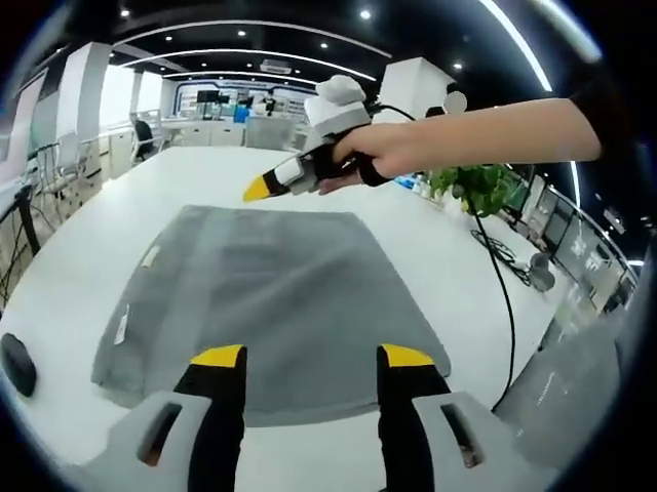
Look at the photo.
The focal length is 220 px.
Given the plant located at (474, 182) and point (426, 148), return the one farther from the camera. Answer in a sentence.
Given the plant located at (474, 182) and point (426, 148), the farther one from the lens is the plant located at (474, 182).

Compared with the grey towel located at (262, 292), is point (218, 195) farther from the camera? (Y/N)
Y.

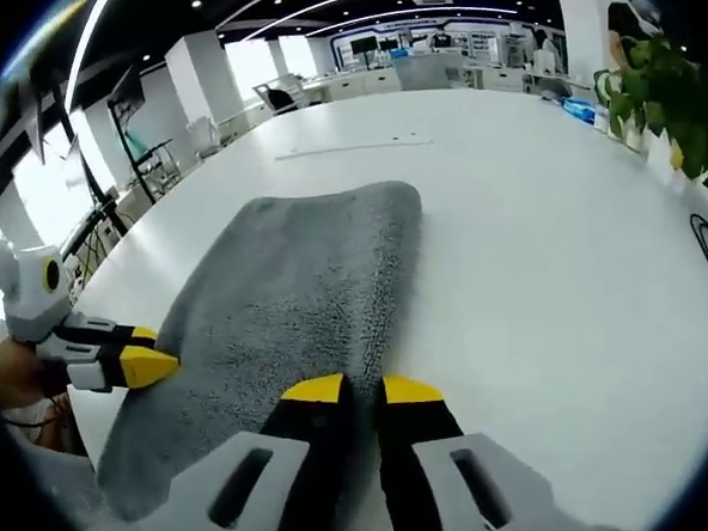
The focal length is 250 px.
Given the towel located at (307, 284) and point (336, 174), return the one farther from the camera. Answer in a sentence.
Given the towel located at (307, 284) and point (336, 174), the farther one from the lens is point (336, 174).

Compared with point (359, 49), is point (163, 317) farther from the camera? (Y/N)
N.

